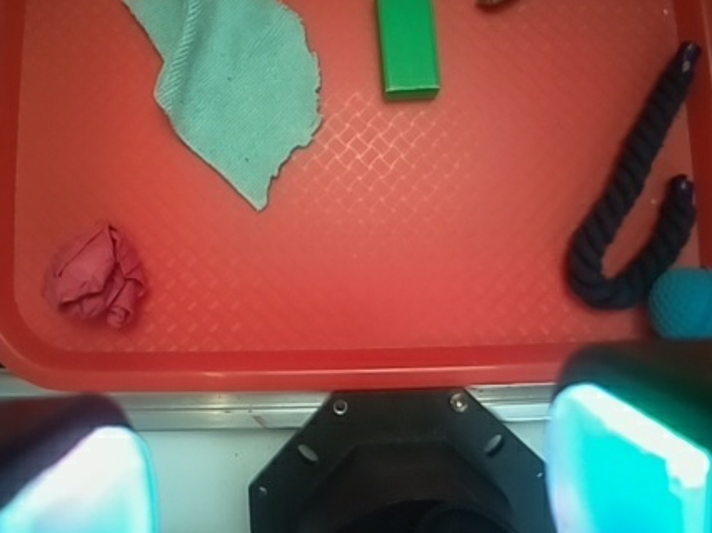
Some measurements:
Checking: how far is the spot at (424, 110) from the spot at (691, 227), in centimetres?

15.2cm.

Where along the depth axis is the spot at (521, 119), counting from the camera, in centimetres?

29.0cm.

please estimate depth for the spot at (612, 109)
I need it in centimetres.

29.1cm.

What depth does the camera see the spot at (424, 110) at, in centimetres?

28.9cm.

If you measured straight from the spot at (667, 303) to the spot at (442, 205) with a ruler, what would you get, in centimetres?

12.2cm.

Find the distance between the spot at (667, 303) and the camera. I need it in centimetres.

26.9cm.

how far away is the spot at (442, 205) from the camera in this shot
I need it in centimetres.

28.8cm.

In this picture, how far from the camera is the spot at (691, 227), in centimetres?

27.8cm.

